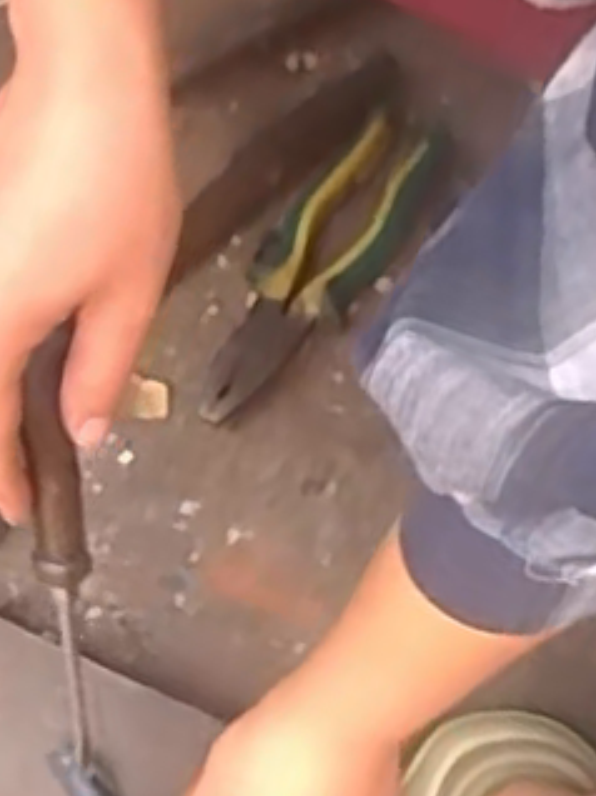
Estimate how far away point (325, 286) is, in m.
0.680
